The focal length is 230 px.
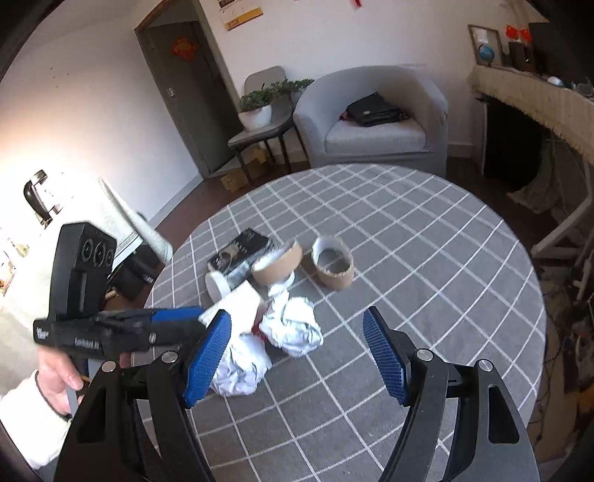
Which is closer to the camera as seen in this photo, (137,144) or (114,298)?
(114,298)

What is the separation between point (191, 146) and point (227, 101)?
0.81m

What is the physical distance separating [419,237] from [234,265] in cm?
19.9

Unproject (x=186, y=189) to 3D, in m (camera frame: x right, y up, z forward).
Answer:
(-1.167, 0.644, 2.172)

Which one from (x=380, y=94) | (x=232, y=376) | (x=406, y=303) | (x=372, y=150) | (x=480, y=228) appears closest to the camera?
(x=232, y=376)

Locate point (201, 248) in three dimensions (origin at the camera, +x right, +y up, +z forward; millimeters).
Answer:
(-146, 3, 328)

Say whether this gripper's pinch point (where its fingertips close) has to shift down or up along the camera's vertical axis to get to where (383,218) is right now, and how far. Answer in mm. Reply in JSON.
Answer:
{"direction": "up", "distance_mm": 73}

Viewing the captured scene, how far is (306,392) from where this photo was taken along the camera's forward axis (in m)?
0.15

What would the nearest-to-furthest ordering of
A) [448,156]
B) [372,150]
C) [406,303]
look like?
[406,303] < [372,150] < [448,156]

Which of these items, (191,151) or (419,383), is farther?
(191,151)

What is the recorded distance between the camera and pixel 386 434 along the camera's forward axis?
0.346 feet

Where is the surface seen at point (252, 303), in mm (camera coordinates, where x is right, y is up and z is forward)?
(-33, -40, 164)

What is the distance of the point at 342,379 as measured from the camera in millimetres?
147

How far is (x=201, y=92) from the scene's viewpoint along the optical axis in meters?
1.97

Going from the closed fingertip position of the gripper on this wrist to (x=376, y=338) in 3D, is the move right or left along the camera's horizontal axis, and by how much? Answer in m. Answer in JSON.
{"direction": "right", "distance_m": 0.035}

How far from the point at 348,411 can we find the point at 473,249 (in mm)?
192

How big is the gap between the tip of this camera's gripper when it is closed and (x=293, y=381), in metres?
0.07

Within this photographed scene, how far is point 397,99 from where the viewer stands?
978 mm

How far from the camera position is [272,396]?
151 mm

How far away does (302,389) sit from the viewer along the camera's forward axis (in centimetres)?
14.9

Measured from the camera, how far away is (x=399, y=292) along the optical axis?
18.4 cm

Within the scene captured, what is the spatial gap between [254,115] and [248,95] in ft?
0.47

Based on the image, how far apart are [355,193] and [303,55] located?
58.15 inches

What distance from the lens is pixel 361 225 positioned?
0.26 meters

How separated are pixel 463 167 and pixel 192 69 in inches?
110.36

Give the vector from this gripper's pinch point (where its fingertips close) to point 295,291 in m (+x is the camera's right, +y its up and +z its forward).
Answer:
(-0.002, -0.004, 0.092)

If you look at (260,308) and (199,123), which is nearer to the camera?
(260,308)
